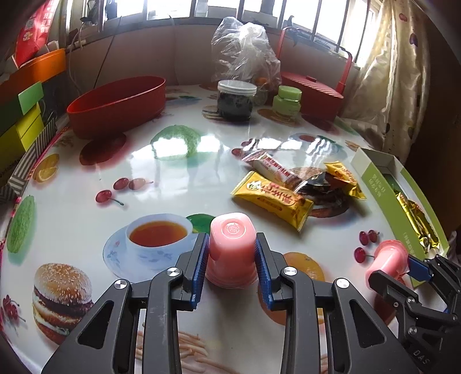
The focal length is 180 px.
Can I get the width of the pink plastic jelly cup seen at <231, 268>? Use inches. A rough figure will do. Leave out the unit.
1
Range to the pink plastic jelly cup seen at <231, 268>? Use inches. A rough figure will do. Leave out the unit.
4
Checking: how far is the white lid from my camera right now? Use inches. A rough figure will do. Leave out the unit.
10
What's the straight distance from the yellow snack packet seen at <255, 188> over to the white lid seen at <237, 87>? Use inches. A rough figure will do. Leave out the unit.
8
